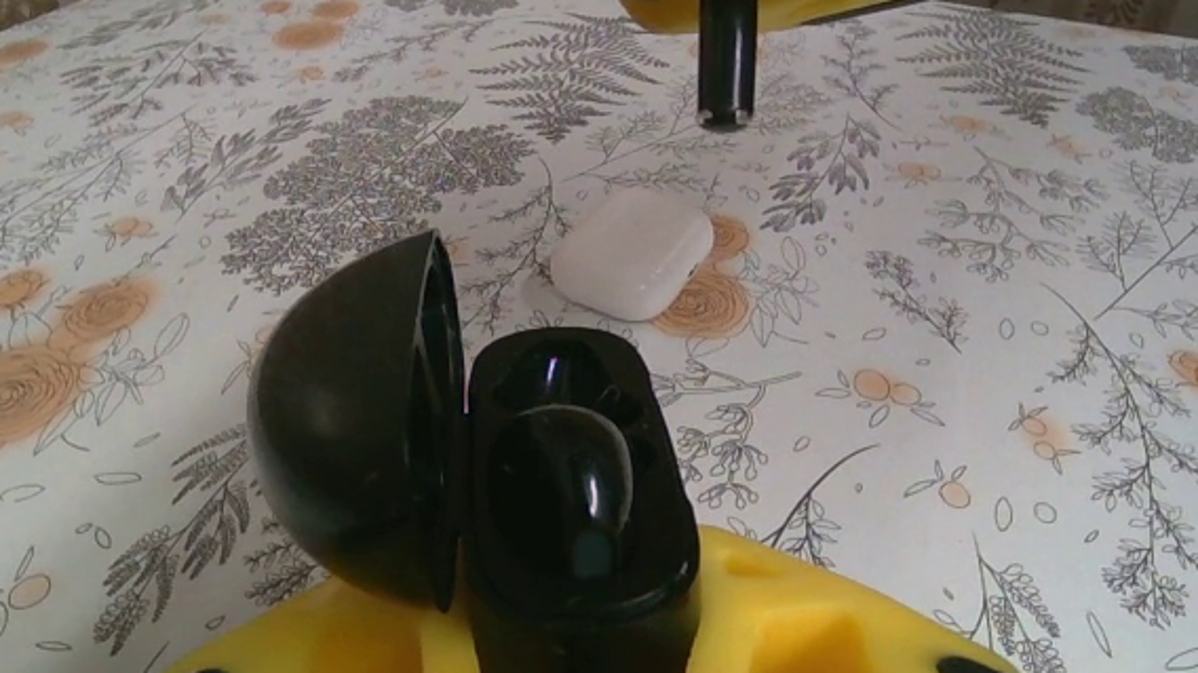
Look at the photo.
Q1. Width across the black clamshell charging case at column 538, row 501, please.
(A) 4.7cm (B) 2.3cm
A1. (A) 4.7cm

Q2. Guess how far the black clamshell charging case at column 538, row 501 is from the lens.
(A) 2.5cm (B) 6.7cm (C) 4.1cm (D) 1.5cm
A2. (B) 6.7cm

